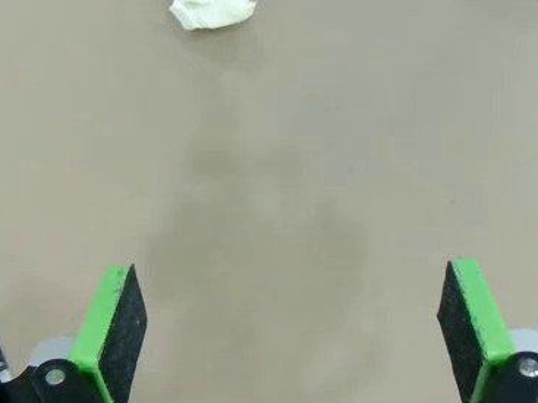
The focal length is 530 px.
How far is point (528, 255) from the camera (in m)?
0.43
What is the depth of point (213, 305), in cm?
38.6
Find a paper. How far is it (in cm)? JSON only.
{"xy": [210, 0], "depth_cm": 41.5}
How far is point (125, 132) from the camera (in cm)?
39.8
